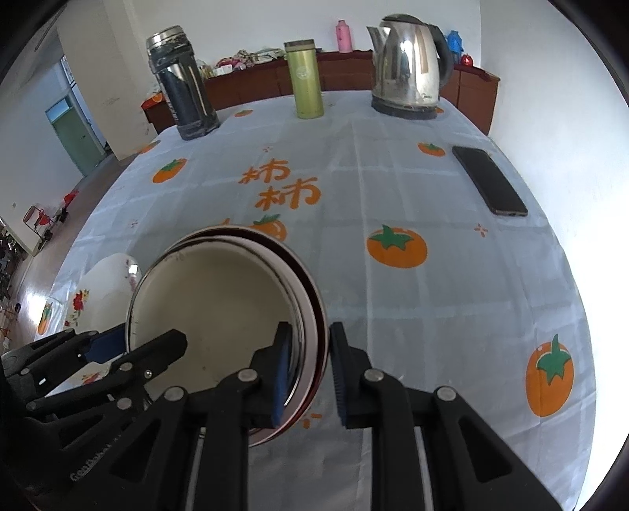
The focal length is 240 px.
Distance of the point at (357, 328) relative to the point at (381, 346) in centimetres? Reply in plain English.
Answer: The distance is about 2.5 cm.
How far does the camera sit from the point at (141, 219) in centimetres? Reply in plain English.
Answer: The camera is 34.5 cm from the point at (141, 219).
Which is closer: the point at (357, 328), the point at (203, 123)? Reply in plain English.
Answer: Going with the point at (357, 328).
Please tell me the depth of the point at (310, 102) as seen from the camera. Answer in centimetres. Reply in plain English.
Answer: Maybe 42.0 cm.
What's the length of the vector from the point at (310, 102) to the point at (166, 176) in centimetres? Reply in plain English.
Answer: I get 34.1 cm.
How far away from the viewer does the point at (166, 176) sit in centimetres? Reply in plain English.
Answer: The camera is 41.5 cm from the point at (166, 176).
